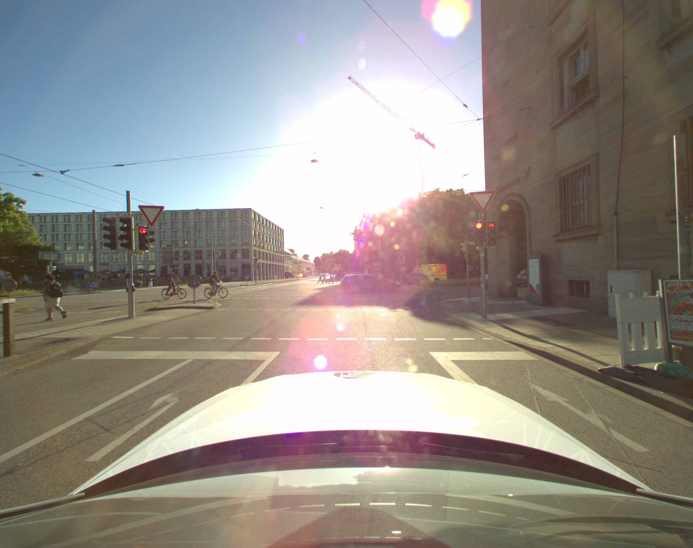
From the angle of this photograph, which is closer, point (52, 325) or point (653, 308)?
point (653, 308)

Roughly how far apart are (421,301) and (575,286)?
6.54 meters

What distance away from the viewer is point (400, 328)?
742 centimetres

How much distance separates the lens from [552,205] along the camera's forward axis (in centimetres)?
967

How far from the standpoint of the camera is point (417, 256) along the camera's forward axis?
47.1m

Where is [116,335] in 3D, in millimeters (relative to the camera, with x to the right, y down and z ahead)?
(-6035, 1596, 6665)

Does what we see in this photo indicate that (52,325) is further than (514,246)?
No

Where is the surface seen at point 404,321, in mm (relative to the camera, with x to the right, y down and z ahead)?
(1771, 1600, 8628)

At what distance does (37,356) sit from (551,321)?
38.1 ft

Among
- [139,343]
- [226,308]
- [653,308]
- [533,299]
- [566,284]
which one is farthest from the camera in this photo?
[226,308]

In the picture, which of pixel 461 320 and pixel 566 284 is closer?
pixel 461 320

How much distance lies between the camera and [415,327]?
7.58 metres

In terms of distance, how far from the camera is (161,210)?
923cm

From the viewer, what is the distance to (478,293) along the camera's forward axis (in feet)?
58.9

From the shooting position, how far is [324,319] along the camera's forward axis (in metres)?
8.93

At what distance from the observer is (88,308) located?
1342 centimetres

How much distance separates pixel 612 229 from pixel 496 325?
4.35 metres

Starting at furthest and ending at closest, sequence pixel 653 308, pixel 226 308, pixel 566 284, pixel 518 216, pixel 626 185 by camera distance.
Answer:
pixel 518 216, pixel 226 308, pixel 566 284, pixel 626 185, pixel 653 308

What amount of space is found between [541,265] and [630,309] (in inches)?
274

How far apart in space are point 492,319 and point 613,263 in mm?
3564

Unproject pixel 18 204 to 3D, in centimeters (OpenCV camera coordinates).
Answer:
(-5413, -1087, 4214)

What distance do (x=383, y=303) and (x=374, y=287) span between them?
6607 mm

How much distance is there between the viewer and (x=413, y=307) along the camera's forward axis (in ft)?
39.5
